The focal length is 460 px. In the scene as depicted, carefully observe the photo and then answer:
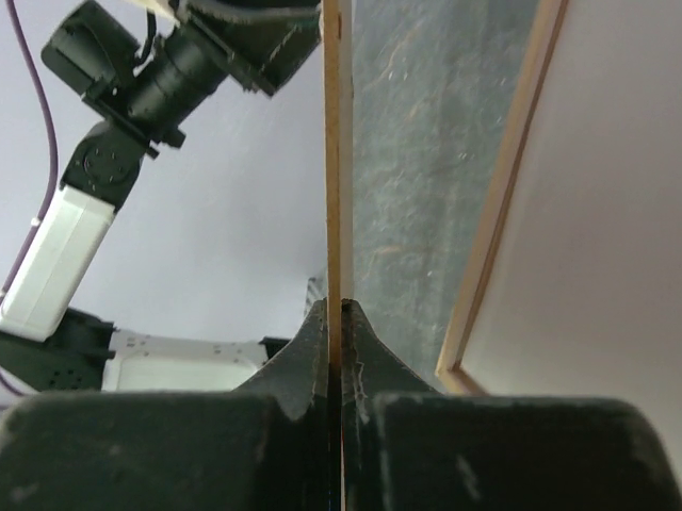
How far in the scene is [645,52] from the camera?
277 millimetres

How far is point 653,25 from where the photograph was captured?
27.2 cm

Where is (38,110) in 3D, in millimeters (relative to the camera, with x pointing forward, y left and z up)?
(734, 484, 233)

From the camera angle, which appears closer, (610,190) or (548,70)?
(610,190)

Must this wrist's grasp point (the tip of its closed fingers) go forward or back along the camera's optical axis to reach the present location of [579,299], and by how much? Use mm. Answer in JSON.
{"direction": "forward", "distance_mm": 166}

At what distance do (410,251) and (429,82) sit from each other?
195 millimetres

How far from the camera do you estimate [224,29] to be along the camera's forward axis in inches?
14.44

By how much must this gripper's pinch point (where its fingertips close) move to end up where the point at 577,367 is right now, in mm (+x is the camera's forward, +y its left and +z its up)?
(166, -164, -60)

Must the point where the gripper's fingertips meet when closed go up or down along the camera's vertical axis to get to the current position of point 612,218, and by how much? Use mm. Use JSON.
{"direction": "up", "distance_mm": 41}

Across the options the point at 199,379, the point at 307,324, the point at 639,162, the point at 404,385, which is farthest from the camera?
the point at 199,379

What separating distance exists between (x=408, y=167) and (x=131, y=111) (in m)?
0.311

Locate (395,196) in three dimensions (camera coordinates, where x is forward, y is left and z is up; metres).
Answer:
(0.592, -0.071, 0.076)

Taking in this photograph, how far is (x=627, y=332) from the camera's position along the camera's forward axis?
0.280m

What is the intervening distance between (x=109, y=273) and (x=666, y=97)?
0.851m

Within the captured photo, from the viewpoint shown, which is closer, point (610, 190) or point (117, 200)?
point (610, 190)

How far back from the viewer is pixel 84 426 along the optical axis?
3.3cm

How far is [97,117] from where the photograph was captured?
0.761m

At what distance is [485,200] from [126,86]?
0.335 meters

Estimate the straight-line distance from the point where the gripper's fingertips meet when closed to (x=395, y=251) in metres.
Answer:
0.443

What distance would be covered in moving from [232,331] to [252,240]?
20.0cm

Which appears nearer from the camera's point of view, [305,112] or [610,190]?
[610,190]

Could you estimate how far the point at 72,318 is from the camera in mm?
543

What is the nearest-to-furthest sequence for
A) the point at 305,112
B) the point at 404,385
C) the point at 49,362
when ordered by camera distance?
the point at 404,385, the point at 49,362, the point at 305,112

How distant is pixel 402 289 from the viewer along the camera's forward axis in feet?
1.869

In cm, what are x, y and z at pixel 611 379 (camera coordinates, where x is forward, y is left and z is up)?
(28.9, -17.1, -7.9)

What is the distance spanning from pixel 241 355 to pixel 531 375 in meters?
0.381

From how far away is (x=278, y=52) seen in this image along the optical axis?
1.258ft
